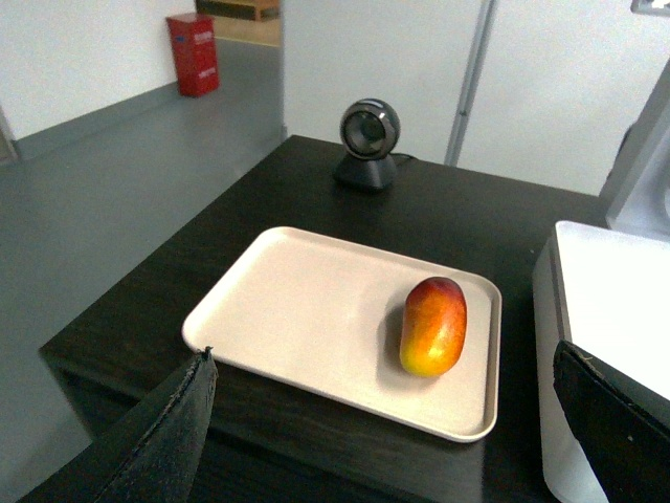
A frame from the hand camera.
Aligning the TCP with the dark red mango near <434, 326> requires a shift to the right.
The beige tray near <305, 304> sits 14.3 inches from the gripper's fingertips.
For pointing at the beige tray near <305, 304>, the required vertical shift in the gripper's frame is down.
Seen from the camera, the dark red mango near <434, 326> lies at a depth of 14.8 inches.
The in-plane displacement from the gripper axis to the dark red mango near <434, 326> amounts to 2.9 inches right and 6.7 inches down.
